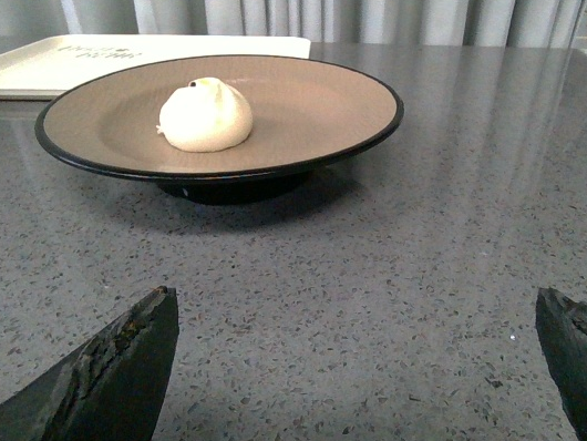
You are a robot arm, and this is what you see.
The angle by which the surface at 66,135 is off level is 26°.
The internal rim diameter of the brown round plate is 20 centimeters.
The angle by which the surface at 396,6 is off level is 90°.
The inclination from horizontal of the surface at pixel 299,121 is 11°.
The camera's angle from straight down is 57°.
